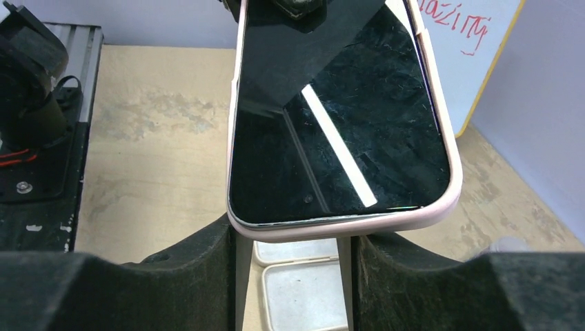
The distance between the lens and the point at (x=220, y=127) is 46.8 cm.
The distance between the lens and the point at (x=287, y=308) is 31.6 cm.
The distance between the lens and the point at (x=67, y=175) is 35.4 cm.
